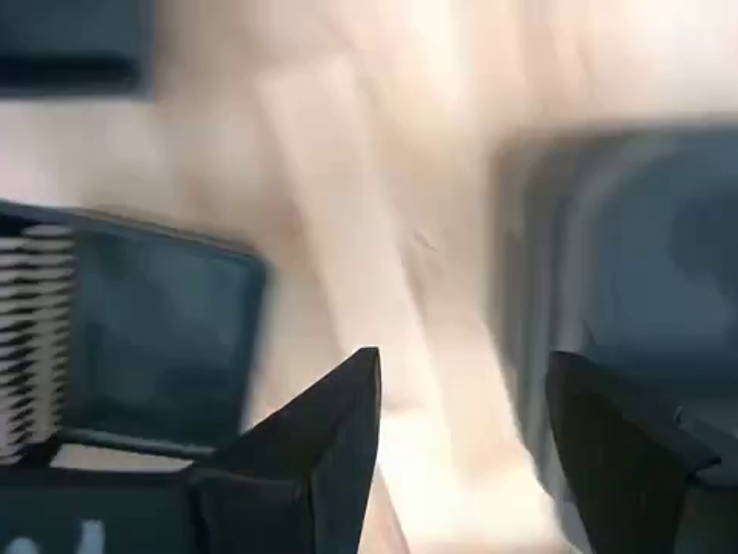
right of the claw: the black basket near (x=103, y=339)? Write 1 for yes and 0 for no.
0

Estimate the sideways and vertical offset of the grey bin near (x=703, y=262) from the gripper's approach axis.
To center the grey bin near (x=703, y=262) on the tool axis, the gripper moves 14.9 centimeters to the right and 3.3 centimeters down.

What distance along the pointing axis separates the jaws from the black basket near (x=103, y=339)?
Projected onto the approach axis, the distance from the fingertips to the black basket near (x=103, y=339) comes to 13.5 centimeters.

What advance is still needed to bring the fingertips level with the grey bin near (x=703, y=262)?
The grey bin near (x=703, y=262) lies ahead of the gripper tips, along the gripper axis, by 17.0 centimeters.

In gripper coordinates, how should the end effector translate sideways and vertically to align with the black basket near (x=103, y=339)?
To line the gripper up with the black basket near (x=103, y=339) in its own frame, it should move 17.7 centimeters to the left and 6.4 centimeters down.

